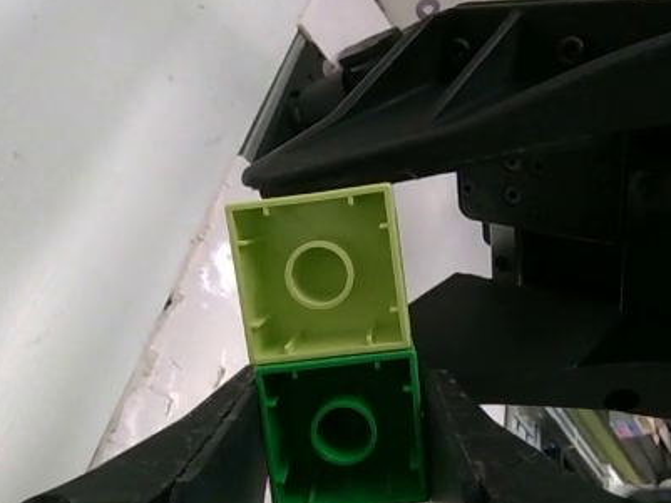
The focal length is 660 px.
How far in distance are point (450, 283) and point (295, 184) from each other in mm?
84

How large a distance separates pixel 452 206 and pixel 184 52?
449 mm

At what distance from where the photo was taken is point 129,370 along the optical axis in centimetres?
37.1

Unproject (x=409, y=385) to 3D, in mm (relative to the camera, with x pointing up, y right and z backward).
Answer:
(-26, 14, -125)

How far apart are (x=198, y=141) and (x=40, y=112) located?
0.122 meters

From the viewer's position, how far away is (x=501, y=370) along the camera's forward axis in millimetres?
153

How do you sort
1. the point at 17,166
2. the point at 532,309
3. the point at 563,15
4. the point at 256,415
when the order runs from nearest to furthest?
the point at 256,415, the point at 563,15, the point at 532,309, the point at 17,166

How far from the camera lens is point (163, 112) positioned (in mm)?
459

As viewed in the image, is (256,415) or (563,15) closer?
(256,415)

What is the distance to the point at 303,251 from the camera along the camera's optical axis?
0.406ft

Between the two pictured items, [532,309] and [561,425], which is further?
[561,425]

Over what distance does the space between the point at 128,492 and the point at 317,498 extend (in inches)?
2.30

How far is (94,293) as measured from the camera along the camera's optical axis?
0.369 meters

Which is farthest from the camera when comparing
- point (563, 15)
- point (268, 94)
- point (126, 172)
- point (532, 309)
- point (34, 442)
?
point (268, 94)

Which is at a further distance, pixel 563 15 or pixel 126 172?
pixel 126 172

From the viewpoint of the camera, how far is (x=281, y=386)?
0.420 ft

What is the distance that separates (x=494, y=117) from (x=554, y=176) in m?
0.055

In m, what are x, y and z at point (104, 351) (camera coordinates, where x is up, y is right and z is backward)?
(-0.055, -0.127, -0.362)

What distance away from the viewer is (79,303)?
0.359 meters

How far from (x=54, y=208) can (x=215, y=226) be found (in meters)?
0.119

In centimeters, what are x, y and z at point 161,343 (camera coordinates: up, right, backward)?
(-5.5, -10.4, -39.4)

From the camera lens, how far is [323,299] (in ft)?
0.415

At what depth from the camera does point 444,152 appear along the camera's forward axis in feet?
0.420
